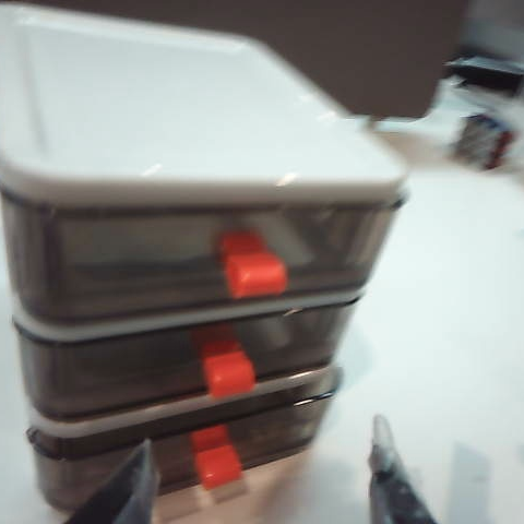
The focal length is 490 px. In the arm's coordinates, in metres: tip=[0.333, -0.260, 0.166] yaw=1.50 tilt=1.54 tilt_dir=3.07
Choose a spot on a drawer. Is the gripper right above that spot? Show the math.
Drawer: pixel (192, 273)
Going straight down, the gripper lands: below the image
Gap right in the image ~ -0.029 m
Gap up in the image ~ 0.078 m
Image right, in the arm's axes = (cos(yaw), sin(yaw)) = (cos(1.50), sin(1.50)) = (0.071, 0.997)
Image up, in the arm's axes = (-sin(yaw), cos(yaw)) = (-0.997, 0.071)
Move = gap right * image right + gap up * image up = -0.029 * (0.071, 0.997) + 0.078 * (-0.997, 0.071) = (-0.080, -0.023) m
Goal = tip + move = (0.333, -0.260) + (-0.080, -0.023) = (0.253, -0.283) m
Distance to move = sqrt((-0.080)**2 + (-0.023)**2) = 0.083 m
Lined up (within 0.02 m)? 0.083 >= 0.02, so no
